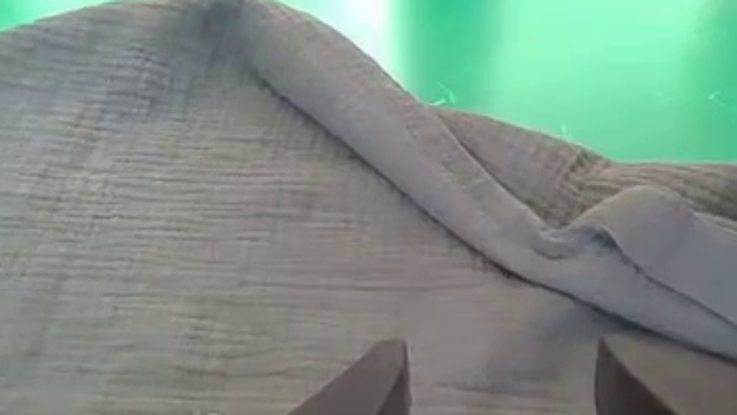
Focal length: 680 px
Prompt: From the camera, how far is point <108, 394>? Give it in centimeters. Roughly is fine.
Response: Roughly 25 centimetres.

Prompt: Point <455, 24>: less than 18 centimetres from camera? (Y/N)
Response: N.

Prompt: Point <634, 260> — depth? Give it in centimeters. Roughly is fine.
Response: It's 27 centimetres away.

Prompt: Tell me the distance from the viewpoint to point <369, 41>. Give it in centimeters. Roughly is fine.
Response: About 40 centimetres.

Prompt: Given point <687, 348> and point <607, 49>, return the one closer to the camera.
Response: Looks like point <687, 348>.

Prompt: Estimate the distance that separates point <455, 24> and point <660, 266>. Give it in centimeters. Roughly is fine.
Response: The distance is about 21 centimetres.

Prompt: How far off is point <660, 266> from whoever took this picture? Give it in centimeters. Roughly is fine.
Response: The depth is 26 centimetres.

